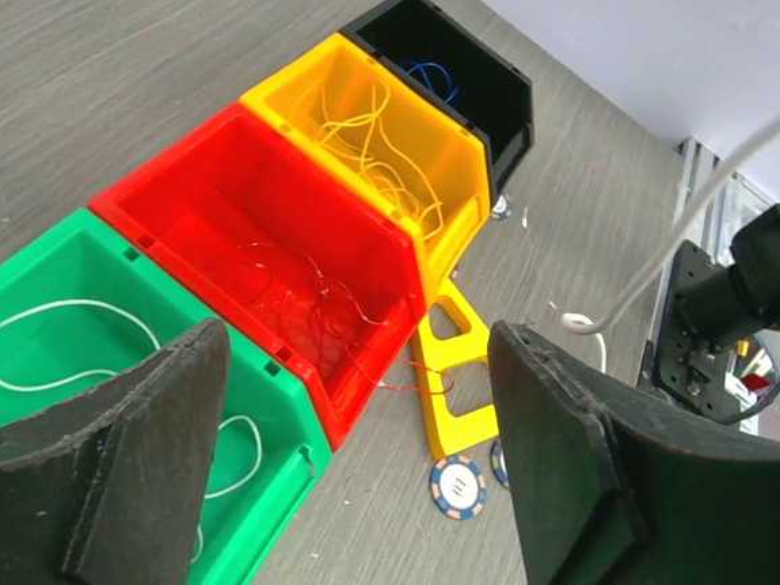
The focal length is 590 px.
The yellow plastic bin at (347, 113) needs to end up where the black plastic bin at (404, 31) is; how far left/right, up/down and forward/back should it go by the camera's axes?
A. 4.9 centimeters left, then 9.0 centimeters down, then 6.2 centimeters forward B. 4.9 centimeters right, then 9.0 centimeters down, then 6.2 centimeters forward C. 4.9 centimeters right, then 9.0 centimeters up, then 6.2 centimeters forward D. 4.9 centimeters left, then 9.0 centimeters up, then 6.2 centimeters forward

C.

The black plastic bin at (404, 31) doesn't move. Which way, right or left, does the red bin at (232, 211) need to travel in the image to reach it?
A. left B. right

B.

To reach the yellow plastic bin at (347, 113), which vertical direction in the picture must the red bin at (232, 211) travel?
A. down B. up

B.

